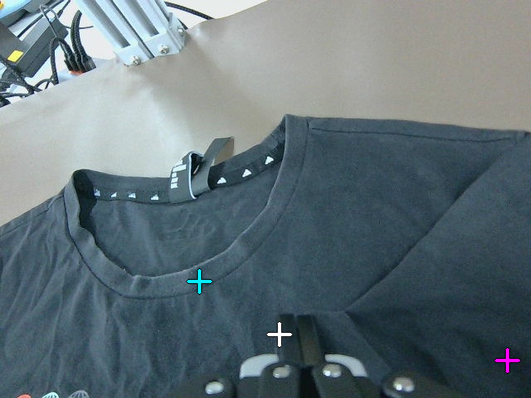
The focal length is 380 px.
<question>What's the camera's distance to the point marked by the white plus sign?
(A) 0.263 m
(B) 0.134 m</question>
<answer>(B) 0.134 m</answer>
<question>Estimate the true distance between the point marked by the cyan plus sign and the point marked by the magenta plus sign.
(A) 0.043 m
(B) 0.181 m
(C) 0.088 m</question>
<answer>(B) 0.181 m</answer>
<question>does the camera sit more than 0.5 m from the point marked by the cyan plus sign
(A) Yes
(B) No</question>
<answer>(B) No</answer>
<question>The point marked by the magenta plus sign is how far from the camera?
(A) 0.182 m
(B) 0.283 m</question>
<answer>(A) 0.182 m</answer>
